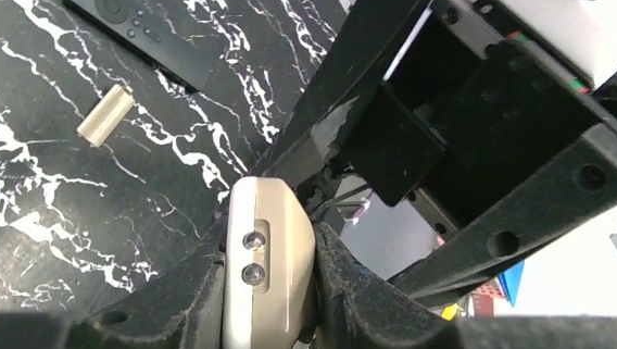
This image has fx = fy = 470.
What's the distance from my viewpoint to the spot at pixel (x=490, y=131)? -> 0.173 meters
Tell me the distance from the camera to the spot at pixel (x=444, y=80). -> 0.185 meters
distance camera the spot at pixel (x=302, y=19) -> 0.638 meters
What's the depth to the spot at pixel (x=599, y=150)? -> 0.139 meters
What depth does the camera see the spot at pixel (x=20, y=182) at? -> 0.340 meters
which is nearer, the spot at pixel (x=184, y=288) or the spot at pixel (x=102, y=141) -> The spot at pixel (x=184, y=288)
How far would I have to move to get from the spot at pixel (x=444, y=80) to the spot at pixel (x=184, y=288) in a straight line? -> 0.137 meters
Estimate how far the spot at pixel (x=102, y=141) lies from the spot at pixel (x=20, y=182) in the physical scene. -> 0.076 meters
